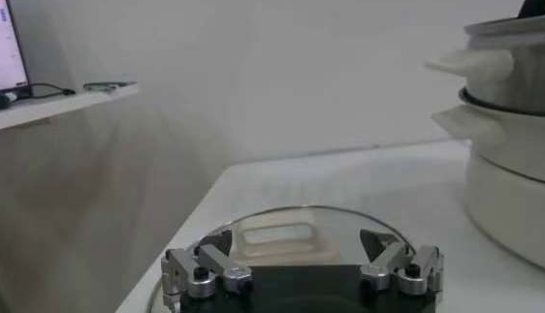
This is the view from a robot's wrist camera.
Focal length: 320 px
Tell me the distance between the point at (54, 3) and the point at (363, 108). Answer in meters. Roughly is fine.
about 0.69 meters
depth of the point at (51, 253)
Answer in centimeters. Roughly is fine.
about 90 centimeters
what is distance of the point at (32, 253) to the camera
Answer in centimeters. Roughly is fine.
about 91 centimeters
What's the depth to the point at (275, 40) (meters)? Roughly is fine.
about 0.63 meters
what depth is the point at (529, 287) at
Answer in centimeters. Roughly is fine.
about 27 centimeters
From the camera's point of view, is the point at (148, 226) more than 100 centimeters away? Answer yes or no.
no
